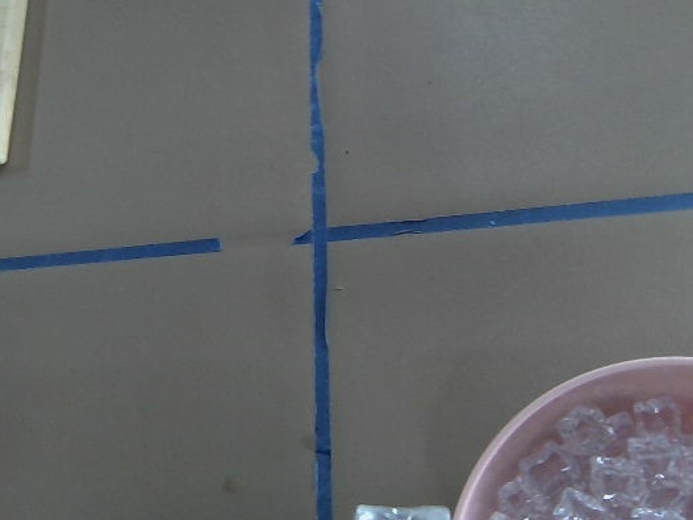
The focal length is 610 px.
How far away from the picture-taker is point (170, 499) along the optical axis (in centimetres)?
39.7

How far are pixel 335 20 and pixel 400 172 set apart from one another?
0.132 m

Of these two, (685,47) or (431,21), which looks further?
(431,21)

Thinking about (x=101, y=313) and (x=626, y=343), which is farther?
(x=101, y=313)

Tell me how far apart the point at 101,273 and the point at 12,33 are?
0.228 m

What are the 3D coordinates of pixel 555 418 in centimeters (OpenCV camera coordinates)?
(10.3, 7.8, 30.1)

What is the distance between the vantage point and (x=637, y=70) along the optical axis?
0.388 m

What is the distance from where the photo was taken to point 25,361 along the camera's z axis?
44.3 centimetres

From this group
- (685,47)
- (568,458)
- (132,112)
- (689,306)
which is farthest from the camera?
(132,112)

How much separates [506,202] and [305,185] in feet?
0.449

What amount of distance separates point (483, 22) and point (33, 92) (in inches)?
14.20

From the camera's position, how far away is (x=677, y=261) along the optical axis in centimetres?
35.9

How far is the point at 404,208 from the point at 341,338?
0.095 meters

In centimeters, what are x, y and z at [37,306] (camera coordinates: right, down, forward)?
(-22.8, 3.4, 45.1)

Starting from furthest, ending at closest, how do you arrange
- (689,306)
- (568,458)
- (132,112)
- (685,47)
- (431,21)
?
(132,112)
(431,21)
(685,47)
(689,306)
(568,458)

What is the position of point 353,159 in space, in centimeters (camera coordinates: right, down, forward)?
(0.5, -7.0, 42.0)

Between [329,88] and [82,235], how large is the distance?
0.214m

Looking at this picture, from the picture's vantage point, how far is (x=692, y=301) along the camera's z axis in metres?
0.352

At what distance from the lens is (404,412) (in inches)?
14.77

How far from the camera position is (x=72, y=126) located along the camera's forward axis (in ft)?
1.574

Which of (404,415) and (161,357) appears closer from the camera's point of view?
(404,415)

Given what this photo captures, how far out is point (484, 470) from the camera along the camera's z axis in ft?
0.885

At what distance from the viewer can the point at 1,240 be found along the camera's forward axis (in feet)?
1.546
